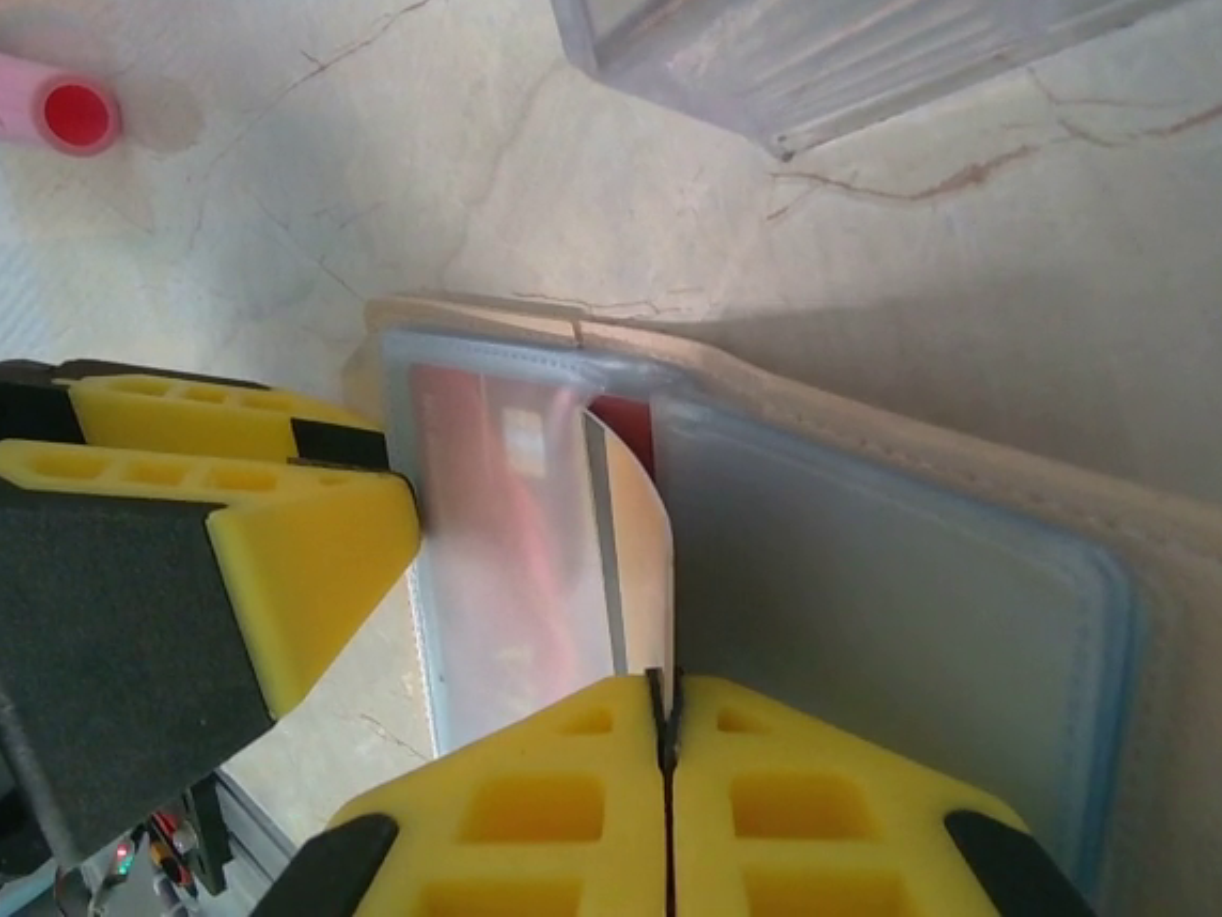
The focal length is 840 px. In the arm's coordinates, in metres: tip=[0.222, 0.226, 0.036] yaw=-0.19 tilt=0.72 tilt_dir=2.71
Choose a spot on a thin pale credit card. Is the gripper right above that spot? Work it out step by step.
Thin pale credit card: at (639, 556)
Where the gripper would land: (795, 622)
Error right in the picture ≈ -0.026 m
Error up in the picture ≈ 0.002 m
Picture right, in the arm's axes = (cos(yaw), sin(yaw)) = (cos(-0.19), sin(-0.19)) = (0.982, -0.189)
Picture up, in the arm's axes = (-sin(yaw), cos(yaw)) = (0.189, 0.982)
Move = error right · picture right + error up · picture up = -0.026 · (0.982, -0.189) + 0.002 · (0.189, 0.982) = (-0.025, 0.007) m
New position = tip + move = (0.222, 0.226) + (-0.025, 0.007) = (0.197, 0.233) m
Length of the move = √((-0.025)² + 0.007²) = 0.026 m
Lined up (within 0.02 m)? 0.026 ≥ 0.02, so no
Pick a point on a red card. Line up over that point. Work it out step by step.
Red card: at (505, 511)
Where the gripper would land: (795, 622)
Error right in the picture ≈ -0.058 m
Error up in the picture ≈ 0.000 m
Picture right, in the arm's axes = (cos(yaw), sin(yaw)) = (cos(-0.19), sin(-0.19)) = (0.982, -0.189)
Picture up, in the arm's axes = (-sin(yaw), cos(yaw)) = (0.189, 0.982)
Move = error right · picture right + error up · picture up = -0.058 · (0.982, -0.189) + 0.000 · (0.189, 0.982) = (-0.057, 0.011) m
New position = tip + move = (0.222, 0.226) + (-0.057, 0.011) = (0.165, 0.237) m
Length of the move = √((-0.057)² + 0.011²) = 0.058 m
Lined up before moving (within 0.02 m)? 0.058 ≥ 0.02, so no
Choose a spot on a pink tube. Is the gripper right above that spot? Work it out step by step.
Pink tube: at (45, 105)
Where the gripper would land: (795, 622)
Error right in the picture ≈ -0.219 m
Error up in the picture ≈ 0.075 m
Picture right, in the arm's axes = (cos(yaw), sin(yaw)) = (cos(-0.19), sin(-0.19)) = (0.982, -0.189)
Picture up, in the arm's axes = (-sin(yaw), cos(yaw)) = (0.189, 0.982)
Move = error right · picture right + error up · picture up = -0.219 · (0.982, -0.189) + 0.075 · (0.189, 0.982) = (-0.201, 0.115) m
New position = tip + move = (0.222, 0.226) + (-0.201, 0.115) = (0.021, 0.341) m
Length of the move = √((-0.201)² + 0.115²) = 0.232 m
Lined up (within 0.02 m)? 0.232 ≥ 0.02, so no
